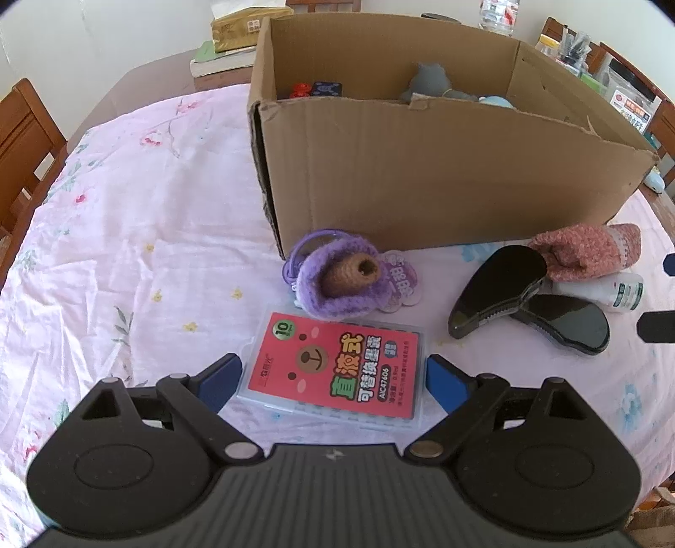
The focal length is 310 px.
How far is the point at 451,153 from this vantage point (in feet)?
0.412

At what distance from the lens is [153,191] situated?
0.223 meters

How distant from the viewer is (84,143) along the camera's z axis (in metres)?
0.280

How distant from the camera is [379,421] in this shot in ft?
0.412

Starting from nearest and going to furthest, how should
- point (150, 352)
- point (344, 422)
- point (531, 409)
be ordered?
point (531, 409) → point (344, 422) → point (150, 352)

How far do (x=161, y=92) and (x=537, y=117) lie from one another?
1.520 feet

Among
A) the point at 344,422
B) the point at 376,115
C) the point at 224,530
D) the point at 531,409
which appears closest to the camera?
the point at 224,530

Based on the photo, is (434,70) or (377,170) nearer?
(377,170)

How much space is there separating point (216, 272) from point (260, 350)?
0.224 feet

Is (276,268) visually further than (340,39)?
No

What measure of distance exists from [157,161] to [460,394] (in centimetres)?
29.5

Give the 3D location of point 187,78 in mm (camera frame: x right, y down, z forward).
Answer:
(-223, -312, 364)

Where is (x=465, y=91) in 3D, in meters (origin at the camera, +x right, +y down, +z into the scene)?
(0.153, -0.225, 0.293)

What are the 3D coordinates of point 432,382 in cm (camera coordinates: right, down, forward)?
(4.3, 4.4, 12.9)

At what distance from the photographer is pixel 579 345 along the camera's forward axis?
0.499 feet

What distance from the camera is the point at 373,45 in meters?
0.243

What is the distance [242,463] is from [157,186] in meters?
0.246

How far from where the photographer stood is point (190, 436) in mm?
66

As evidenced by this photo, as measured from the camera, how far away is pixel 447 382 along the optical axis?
0.375 ft

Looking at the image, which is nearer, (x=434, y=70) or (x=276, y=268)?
(x=276, y=268)

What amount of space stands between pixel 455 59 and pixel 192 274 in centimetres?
33.2

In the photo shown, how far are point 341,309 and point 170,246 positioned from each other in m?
0.133

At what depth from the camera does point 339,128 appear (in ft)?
0.362
